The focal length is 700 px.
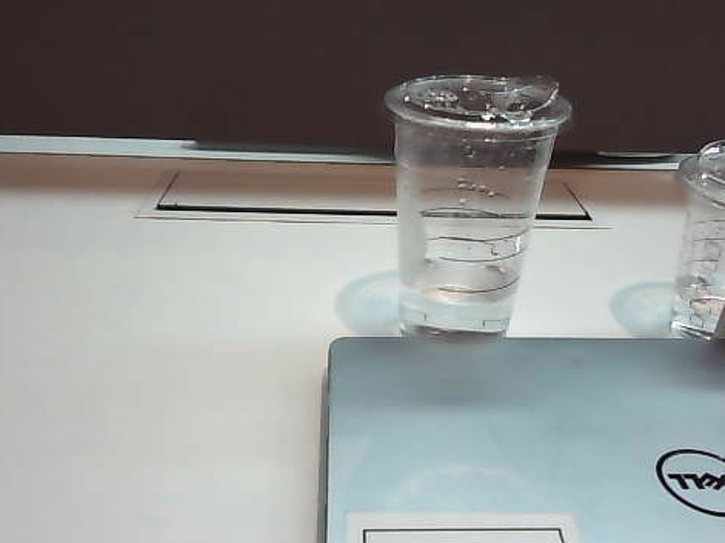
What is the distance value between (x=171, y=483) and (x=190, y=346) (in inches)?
4.44

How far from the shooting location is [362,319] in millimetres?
441

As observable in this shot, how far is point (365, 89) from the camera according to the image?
26.31 inches

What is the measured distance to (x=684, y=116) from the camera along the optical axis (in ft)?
2.25

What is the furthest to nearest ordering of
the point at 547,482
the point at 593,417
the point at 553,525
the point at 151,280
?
the point at 151,280
the point at 593,417
the point at 547,482
the point at 553,525

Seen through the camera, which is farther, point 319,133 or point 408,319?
point 319,133

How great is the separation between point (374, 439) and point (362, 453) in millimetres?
11

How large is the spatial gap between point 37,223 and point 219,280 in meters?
0.18

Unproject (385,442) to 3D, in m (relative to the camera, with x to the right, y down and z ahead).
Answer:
(0.011, 0.078, 0.316)

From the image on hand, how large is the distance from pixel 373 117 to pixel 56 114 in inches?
11.82

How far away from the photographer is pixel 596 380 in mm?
361

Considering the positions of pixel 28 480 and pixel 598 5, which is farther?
pixel 598 5

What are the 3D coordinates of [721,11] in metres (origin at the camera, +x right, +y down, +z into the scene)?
(0.321, -0.232, 0.637)

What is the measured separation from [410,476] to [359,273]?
0.22 meters

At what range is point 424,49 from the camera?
0.65 metres

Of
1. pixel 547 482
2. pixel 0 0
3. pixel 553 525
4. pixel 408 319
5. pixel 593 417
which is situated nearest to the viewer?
pixel 553 525

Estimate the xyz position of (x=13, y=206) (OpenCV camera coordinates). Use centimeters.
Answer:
(-28.8, -5.3, 58.8)

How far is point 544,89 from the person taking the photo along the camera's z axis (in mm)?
355

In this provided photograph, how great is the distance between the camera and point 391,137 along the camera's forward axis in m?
0.69

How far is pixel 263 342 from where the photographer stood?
41.4cm

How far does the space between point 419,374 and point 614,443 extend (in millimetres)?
102

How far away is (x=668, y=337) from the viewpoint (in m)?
0.43

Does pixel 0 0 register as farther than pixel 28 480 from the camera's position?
Yes
